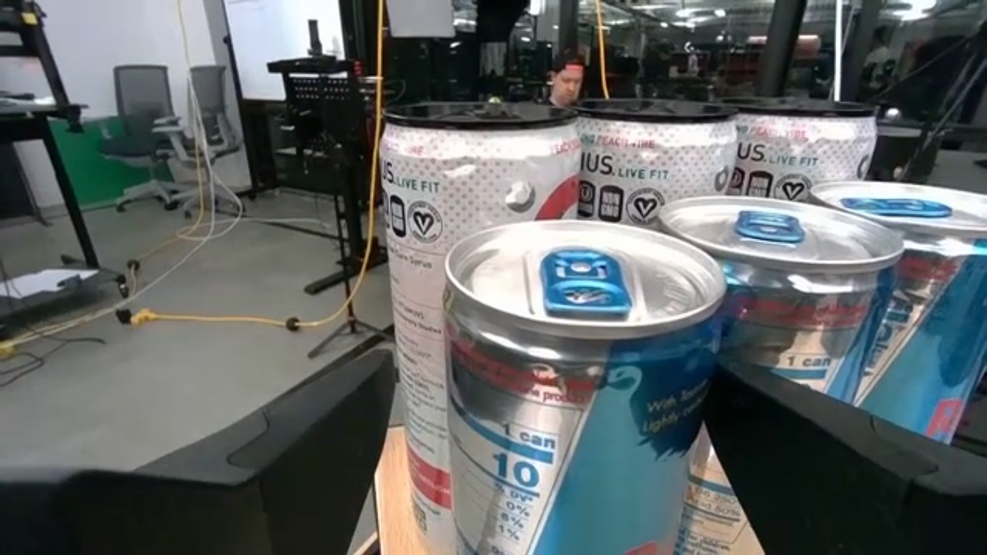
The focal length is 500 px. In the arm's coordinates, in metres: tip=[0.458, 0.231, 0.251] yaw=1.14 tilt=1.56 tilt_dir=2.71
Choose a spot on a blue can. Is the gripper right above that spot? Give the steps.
Blue can: at (583, 404)
Spot straight below the gripper: (544, 369)
Gap right in the picture ≈ 0.004 m
Gap up in the picture ≈ -0.029 m
Picture right, in the arm's axes = (cos(yaw), sin(yaw)) = (cos(1.14), sin(1.14)) = (0.418, 0.909)
Picture up, in the arm's axes = (-sin(yaw), cos(yaw)) = (-0.909, 0.418)
Move = gap right × picture right + gap up × picture up = 0.004 × (0.418, 0.909) + (-0.029) × (-0.909, 0.418) = (0.028, -0.008) m
Goal = tip + move = (0.458, 0.231) + (0.028, -0.008) = (0.486, 0.223) m
Distance to move = √(0.028² + (-0.008)²) = 0.029 m
Lined up (within 0.02 m)? 0.029 ≥ 0.02, so no
